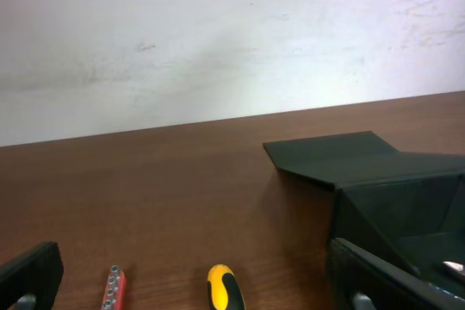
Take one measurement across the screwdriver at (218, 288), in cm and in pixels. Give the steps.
Actual size ≈ 2.5 cm
Opposite edges: (208, 290), (237, 286)
Size in the image = √((237 - 208)² + (290 - 286)²) = 29 px
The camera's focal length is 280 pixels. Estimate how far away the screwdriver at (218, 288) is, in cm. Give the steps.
Depth = focal length · actual size / size in the image = 280 · 2.5 / 29 = 24.1 cm
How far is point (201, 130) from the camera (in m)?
0.605
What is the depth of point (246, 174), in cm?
44.4
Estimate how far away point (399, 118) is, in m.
0.564
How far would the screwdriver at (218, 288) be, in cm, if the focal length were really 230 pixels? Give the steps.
Depth = focal length · actual size / size in the image = 230 · 2.5 / 29 = 19.8 cm
